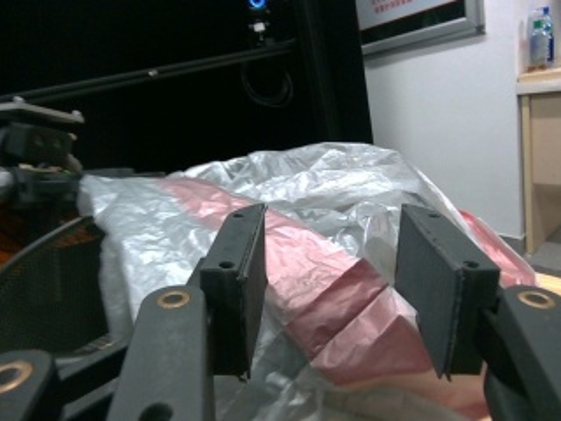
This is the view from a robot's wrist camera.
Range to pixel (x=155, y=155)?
146.7 cm
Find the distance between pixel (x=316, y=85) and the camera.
167.1 cm
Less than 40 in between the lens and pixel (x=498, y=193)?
no
